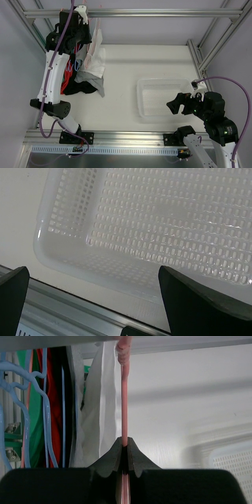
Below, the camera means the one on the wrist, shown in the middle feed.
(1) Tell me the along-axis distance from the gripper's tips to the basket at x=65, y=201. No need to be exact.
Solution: 206 mm
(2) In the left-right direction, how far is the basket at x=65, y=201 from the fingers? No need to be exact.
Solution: left: 46 mm
